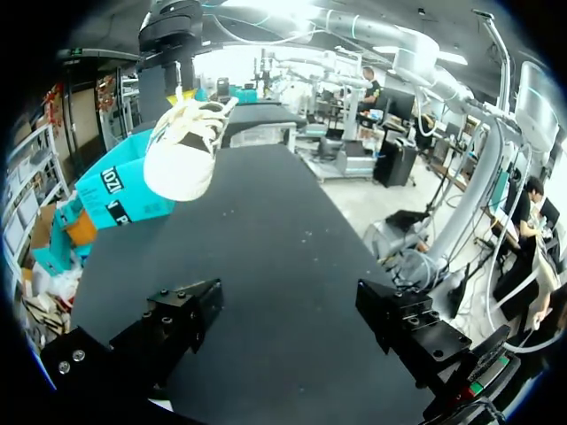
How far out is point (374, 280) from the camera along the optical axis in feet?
0.977

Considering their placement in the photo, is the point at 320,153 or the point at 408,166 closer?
the point at 408,166

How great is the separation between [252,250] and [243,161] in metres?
0.408

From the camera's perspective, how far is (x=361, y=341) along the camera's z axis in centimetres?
21.5

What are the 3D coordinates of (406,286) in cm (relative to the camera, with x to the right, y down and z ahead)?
(68.3, 40.0, 88.2)

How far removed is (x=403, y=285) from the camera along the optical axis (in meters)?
0.903

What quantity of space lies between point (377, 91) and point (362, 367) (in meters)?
2.604

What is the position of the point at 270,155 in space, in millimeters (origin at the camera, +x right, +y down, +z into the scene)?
(-69, -240, 692)

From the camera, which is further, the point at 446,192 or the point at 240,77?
the point at 240,77

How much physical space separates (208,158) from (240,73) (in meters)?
4.899

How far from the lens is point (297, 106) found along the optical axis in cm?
371.0

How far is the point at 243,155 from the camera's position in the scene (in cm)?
67.9

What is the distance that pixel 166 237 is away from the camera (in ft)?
1.121

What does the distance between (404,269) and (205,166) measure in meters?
1.118

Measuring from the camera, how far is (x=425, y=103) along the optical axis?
313.2 centimetres

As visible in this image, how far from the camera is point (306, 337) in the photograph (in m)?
0.222

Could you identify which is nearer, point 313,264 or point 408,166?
point 313,264

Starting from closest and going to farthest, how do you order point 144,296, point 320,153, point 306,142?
point 144,296
point 320,153
point 306,142

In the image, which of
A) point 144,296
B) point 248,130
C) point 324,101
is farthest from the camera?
point 324,101

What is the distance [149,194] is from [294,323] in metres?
0.403

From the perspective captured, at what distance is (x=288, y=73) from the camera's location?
181.4 cm

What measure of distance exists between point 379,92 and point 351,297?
247.3cm

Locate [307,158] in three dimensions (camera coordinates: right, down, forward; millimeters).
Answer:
(248, -767, 2320)
